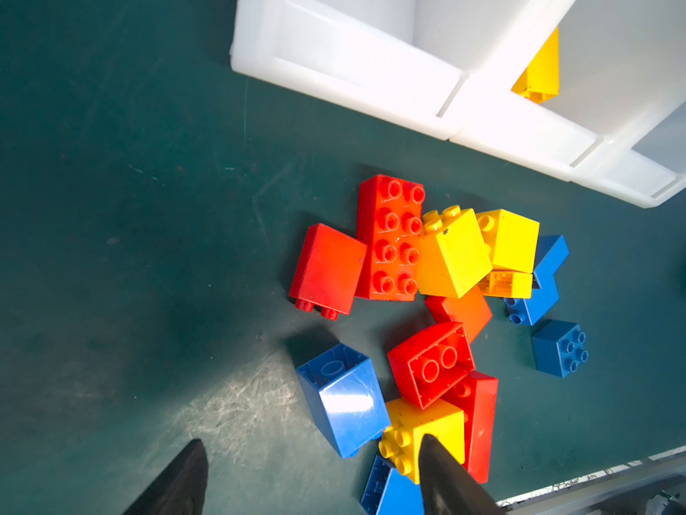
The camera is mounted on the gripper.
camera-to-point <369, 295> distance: 16.1 cm
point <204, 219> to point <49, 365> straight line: 8.5 cm
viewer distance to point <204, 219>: 13.4 cm
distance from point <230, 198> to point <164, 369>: 8.3 cm
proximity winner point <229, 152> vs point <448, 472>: Point <448, 472>
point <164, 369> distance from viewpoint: 12.5 cm
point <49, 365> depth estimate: 10.4 cm
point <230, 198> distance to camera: 14.0 cm
